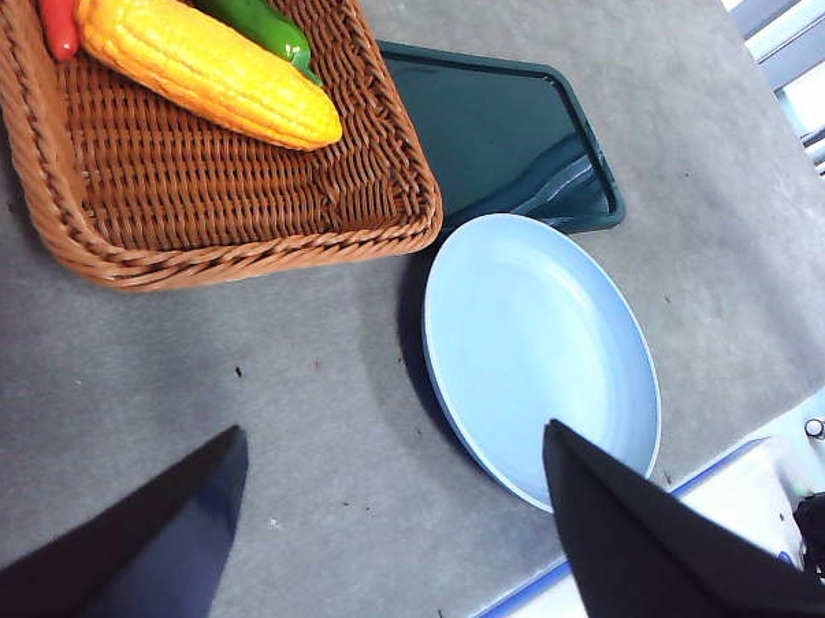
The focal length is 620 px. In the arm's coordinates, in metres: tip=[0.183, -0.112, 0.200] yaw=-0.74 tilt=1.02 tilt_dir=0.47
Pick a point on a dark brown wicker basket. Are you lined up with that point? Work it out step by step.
Dark brown wicker basket: at (148, 197)
Spot straight below the gripper: (180, 568)
Error right in the picture ≈ -0.051 m
Error up in the picture ≈ 0.161 m
Picture right, in the arm's axes = (cos(yaw), sin(yaw)) = (cos(-0.74), sin(-0.74)) = (0.738, -0.674)
Picture up, in the arm's axes = (-sin(yaw), cos(yaw)) = (0.674, 0.738)
Move = error right × picture right + error up × picture up = -0.051 × (0.738, -0.674) + 0.161 × (0.674, 0.738) = (0.071, 0.153) m
Goal = tip + move = (0.183, -0.112) + (0.071, 0.153) = (0.254, 0.041) m
Distance to move = √(0.071² + 0.153²) = 0.169 m
Lined up (within 0.02 m)? 0.169 ≥ 0.02, so no
